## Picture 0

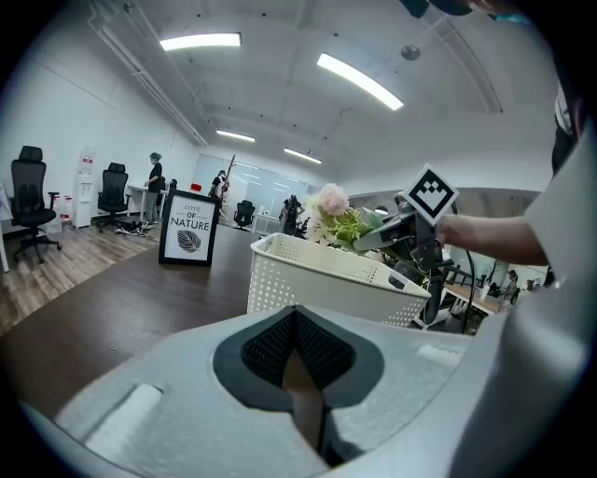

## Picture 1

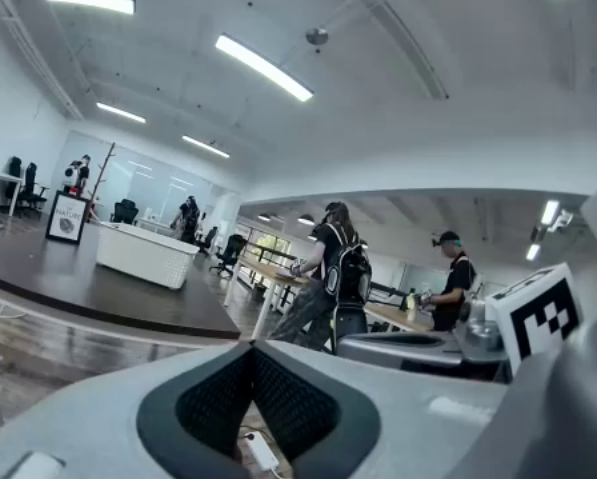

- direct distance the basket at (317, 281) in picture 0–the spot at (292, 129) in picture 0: 4.93 meters
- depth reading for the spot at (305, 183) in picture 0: 4.86 meters
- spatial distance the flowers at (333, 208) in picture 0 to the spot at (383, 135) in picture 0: 4.14 meters
